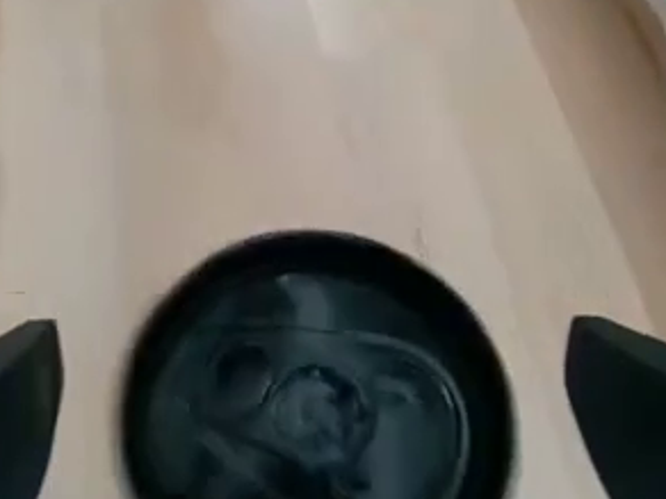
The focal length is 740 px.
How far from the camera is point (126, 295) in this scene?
269mm

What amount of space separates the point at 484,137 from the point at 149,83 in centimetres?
14.3

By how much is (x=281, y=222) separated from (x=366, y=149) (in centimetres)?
4.9

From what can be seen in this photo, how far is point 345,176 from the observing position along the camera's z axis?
0.987ft

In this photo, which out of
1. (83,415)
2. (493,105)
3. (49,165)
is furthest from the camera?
(493,105)

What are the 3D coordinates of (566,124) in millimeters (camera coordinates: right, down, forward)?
(96, -53, 321)

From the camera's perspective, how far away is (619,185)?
310mm

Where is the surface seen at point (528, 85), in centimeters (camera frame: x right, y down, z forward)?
(8.2, -7.1, 32.8)

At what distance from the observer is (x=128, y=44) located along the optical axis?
32.1 cm

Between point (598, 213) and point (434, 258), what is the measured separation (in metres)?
0.069

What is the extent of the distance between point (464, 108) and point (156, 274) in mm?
146

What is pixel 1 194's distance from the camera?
282mm

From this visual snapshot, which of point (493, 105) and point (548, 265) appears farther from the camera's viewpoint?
point (493, 105)

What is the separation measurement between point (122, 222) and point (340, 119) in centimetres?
10.0

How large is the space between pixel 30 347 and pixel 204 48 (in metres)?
0.255

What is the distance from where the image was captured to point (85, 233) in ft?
0.913

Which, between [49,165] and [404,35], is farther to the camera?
[404,35]

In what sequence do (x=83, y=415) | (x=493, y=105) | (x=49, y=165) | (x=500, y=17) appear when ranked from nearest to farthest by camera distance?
(x=83, y=415) < (x=49, y=165) < (x=493, y=105) < (x=500, y=17)

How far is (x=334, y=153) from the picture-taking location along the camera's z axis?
305mm

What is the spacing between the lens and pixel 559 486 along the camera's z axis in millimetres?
257

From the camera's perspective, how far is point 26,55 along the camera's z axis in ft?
1.025

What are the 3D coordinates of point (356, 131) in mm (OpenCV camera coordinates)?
(9, -49, 311)
